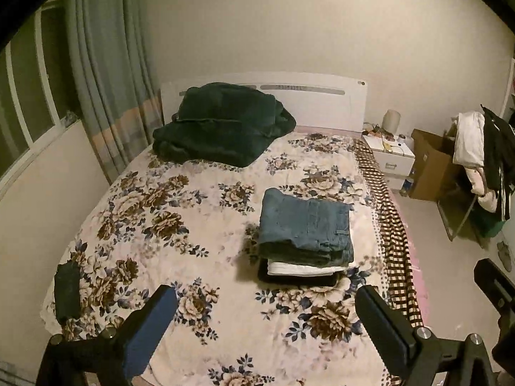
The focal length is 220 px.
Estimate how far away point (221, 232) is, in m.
0.90
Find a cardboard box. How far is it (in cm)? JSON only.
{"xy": [429, 166], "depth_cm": 145.6}
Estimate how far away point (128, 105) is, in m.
1.31
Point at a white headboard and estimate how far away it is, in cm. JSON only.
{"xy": [319, 99], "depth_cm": 154.4}
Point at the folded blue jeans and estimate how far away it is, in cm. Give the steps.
Location: (307, 224)
Opposite edges: (260, 222), (350, 235)
Size in pixels = sqrt((350 - 260)**2 + (235 - 222)**2) = 91 px
Actual size ~ 28.3 cm
Depth = focal length * actual size / size in pixels = 220 * 28.3 / 91 = 68.4 cm
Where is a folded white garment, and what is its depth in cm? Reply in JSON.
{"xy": [299, 268], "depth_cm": 63.8}
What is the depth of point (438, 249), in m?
1.38
